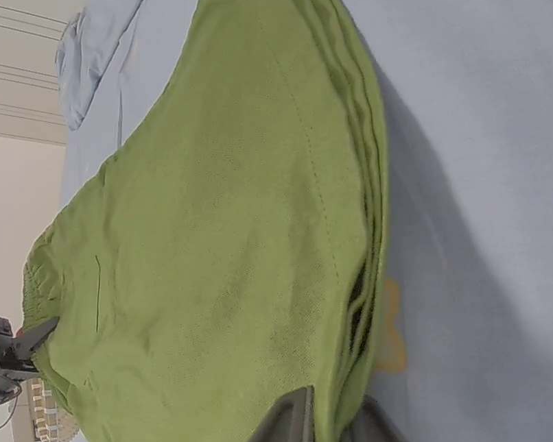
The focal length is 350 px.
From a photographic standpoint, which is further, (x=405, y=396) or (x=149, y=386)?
(x=149, y=386)

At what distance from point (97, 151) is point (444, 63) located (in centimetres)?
58.3

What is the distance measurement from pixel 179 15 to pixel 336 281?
30.0cm

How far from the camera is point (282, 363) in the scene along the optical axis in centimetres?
10.9

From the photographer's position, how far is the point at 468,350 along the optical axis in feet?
0.251

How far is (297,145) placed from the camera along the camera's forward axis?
0.119 metres

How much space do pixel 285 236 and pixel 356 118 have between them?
0.044 m

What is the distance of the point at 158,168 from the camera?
0.684ft

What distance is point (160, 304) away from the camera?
7.39 inches

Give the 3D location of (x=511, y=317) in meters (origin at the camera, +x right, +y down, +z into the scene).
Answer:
(0.053, 0.023, 0.069)

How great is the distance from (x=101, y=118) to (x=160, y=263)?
0.485 meters

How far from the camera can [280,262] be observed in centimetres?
11.6

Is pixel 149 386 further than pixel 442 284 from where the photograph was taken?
Yes

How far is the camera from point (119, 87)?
1.526ft

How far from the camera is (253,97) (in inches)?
5.62

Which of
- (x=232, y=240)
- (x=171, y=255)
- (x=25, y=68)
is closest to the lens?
(x=232, y=240)

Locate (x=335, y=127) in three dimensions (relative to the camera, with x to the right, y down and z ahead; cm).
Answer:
(1.8, -2.9, 10.6)

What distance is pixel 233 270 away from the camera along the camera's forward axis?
0.138 metres

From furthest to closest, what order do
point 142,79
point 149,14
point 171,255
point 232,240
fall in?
point 149,14
point 142,79
point 171,255
point 232,240

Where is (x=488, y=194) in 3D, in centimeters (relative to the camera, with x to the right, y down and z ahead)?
(5.1, -0.6, 7.6)

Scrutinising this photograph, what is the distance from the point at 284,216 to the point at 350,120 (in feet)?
0.126

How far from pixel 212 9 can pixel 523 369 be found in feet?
0.664
